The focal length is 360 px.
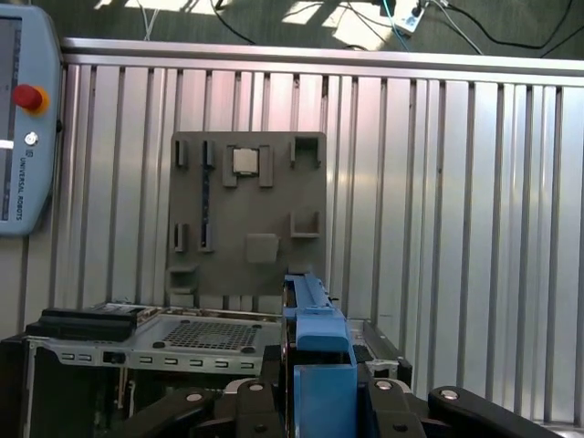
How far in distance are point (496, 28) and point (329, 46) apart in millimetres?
636

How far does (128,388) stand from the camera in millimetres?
402

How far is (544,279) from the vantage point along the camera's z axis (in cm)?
48.7

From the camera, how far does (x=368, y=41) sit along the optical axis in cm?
133.9

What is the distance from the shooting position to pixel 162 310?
458 millimetres

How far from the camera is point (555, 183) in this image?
0.493m

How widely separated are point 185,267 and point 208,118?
0.672ft

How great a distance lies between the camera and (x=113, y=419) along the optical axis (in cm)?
46.3

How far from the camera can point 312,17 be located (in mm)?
1339

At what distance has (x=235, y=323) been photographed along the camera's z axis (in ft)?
1.369

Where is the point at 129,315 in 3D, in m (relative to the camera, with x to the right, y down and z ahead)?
(-0.157, 0.090, 0.351)

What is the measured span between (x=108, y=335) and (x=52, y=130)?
0.957 ft

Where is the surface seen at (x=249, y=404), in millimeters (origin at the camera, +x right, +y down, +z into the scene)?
(-11, 50, 100)

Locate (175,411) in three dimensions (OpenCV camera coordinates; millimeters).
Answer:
(-31, 52, 98)

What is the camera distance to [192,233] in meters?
0.478

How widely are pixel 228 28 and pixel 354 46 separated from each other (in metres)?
0.474

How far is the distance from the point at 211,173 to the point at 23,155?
238 mm

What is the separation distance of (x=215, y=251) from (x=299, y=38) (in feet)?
3.716
